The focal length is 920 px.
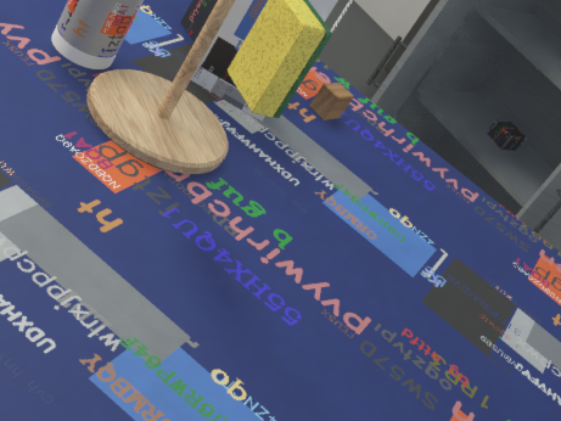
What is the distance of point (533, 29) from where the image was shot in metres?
2.263

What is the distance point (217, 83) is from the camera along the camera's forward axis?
1.017 metres

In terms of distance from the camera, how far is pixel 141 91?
36.28 inches

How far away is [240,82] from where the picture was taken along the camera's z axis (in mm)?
768

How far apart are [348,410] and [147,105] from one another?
0.362 metres

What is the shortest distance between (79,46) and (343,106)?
0.347 m

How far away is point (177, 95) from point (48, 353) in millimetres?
334

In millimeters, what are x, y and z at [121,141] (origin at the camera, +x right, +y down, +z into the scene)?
(-145, -63, 850)

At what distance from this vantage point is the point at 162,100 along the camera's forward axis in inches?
36.59

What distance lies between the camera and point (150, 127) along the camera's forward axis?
0.881 m

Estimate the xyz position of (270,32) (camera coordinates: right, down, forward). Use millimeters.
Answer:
(-8, -144, 741)

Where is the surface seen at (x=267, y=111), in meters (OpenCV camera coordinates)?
(-0.011, -0.082, 0.758)

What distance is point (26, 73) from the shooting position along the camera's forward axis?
34.20 inches

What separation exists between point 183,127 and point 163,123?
0.022 meters

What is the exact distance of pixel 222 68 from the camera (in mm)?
1007

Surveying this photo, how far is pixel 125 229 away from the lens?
0.773 metres
